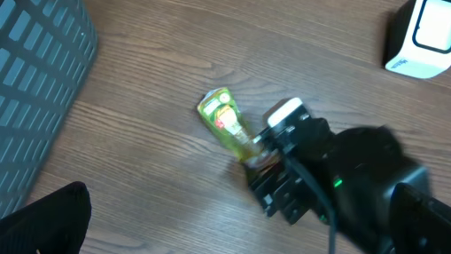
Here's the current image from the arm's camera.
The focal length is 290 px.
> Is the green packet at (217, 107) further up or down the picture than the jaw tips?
Up.
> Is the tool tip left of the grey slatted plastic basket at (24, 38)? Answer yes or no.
No.
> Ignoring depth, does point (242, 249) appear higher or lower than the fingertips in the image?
Lower.
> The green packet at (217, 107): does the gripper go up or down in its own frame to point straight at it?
down
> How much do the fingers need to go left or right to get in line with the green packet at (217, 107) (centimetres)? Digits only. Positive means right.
-2.5
